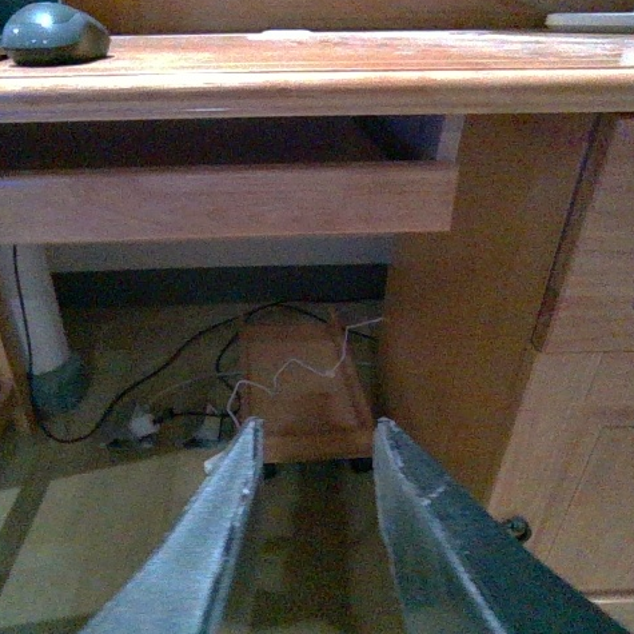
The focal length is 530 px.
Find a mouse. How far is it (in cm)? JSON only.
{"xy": [55, 31], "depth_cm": 37.7}
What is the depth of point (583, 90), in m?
0.329
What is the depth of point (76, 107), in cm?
33.1
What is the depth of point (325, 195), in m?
0.363
